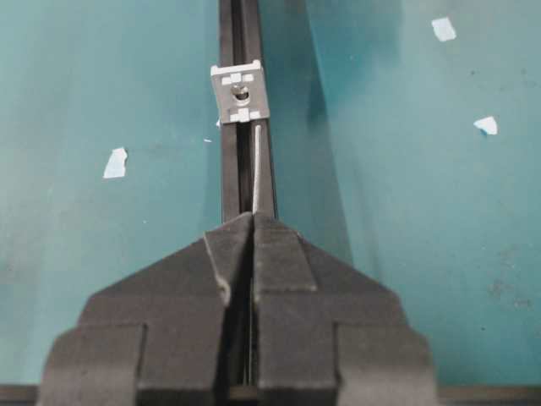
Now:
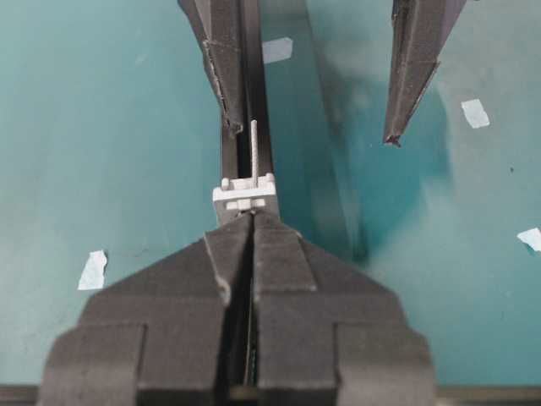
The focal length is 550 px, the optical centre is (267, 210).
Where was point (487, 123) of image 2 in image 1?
[453, 36]
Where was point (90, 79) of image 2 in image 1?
[105, 16]
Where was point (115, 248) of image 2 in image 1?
[133, 148]
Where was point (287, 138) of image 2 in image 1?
[279, 56]
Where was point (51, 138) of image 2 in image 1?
[75, 65]
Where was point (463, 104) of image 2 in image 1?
[433, 22]
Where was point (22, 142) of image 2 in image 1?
[49, 70]
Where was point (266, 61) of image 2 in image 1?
out of view
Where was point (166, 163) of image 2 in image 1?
[174, 81]
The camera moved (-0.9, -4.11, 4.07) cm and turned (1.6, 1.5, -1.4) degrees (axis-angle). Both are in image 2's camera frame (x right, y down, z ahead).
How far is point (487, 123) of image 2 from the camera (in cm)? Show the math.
Same point in image 1: (453, 36)
Lens distortion: small
With the camera's turn undone = (453, 36) rotated by (-1.6, -1.5, 1.4) degrees = (440, 58)
Shift in y = 58 - 123 = -65 px
Pixels from centre = 58 - 210 = -152 px
Depth = (focal length * move down - pixels from centre * move ahead) / shift = (550 * (-4.11) - (-152) * 4.07) / (-65) = (-2260.5 - (-618.64)) / (-65) = -1641.86 / (-65) = 25.3 cm
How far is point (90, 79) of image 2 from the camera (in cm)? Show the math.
Same point in image 1: (105, 16)
Lens distortion: small
With the camera's turn undone = (105, 16) rotated by (-1.6, -1.5, 1.4) degrees = (95, 28)
Shift in y = 28 - 79 = -51 px
Pixels from centre = 28 - 210 = -182 px
Depth = (focal length * move down - pixels from centre * move ahead) / shift = (550 * (-4.11) - (-182) * 4.07) / (-51) = (-2260.5 - (-740.74)) / (-51) = -1519.76 / (-51) = 29.8 cm
